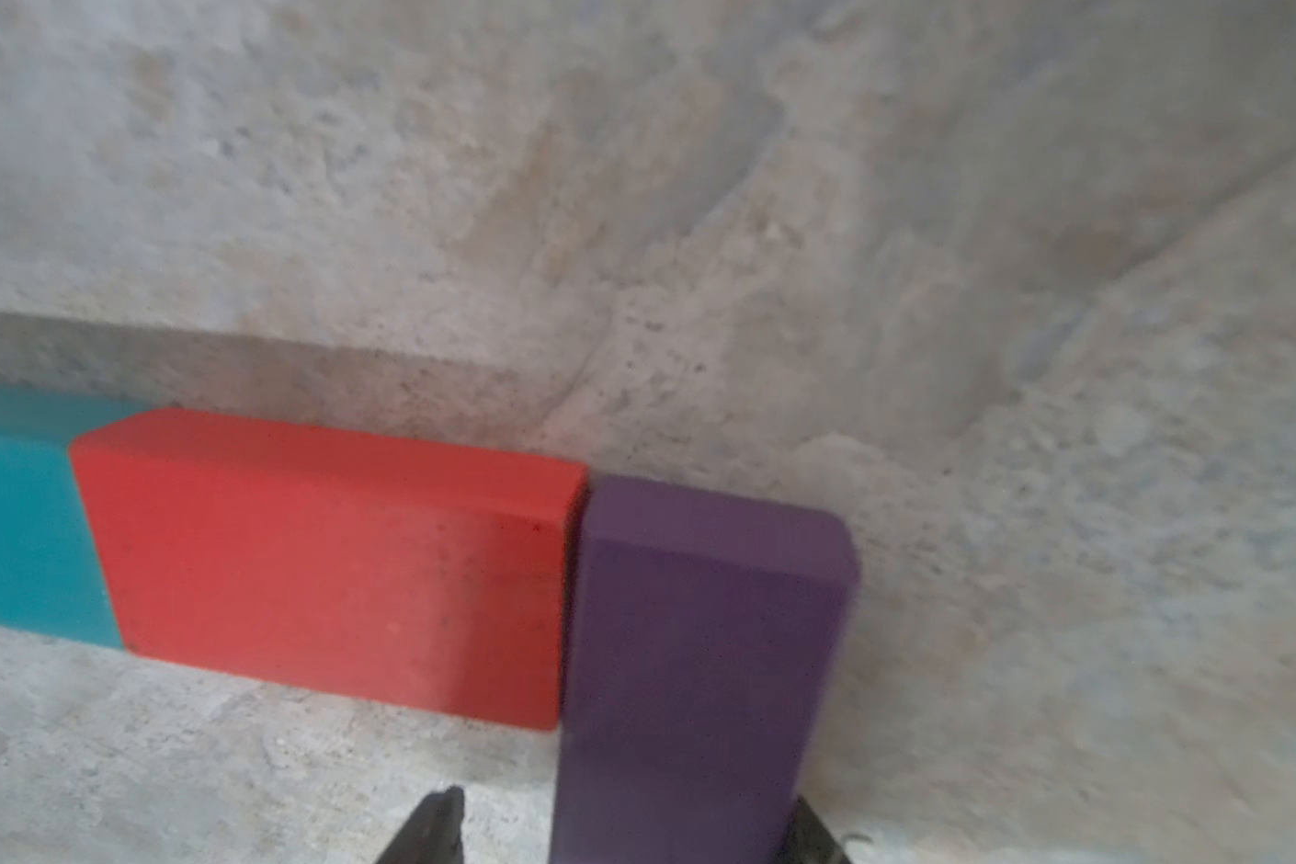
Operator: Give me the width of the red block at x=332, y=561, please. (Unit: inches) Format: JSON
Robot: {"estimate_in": 1.3}
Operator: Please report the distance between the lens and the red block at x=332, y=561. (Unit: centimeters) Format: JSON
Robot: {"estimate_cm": 7.3}
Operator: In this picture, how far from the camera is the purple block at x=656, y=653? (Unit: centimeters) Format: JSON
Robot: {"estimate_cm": 7.0}
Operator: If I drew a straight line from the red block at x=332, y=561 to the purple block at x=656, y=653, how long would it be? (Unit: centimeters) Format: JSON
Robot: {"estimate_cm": 3.9}
